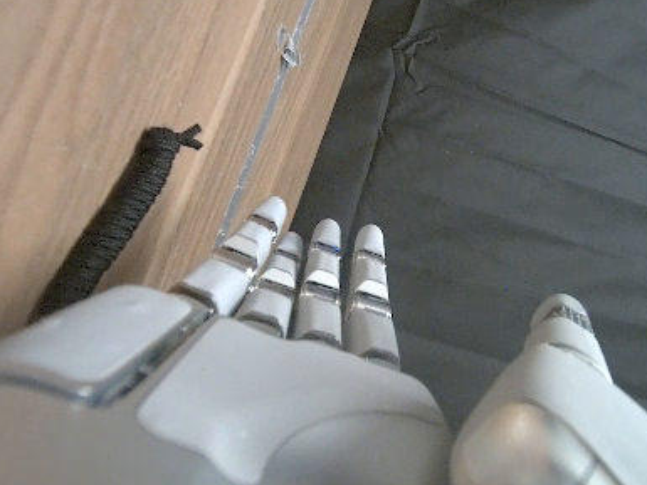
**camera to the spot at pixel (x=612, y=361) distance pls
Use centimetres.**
53.8 centimetres

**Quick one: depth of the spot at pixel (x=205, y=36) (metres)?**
0.191 metres

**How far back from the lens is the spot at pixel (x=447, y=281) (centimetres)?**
54.6 centimetres

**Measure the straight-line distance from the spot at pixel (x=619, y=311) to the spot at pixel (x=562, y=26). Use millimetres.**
439 millimetres

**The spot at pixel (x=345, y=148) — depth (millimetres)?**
561 millimetres

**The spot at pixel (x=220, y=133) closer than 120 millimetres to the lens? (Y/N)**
N

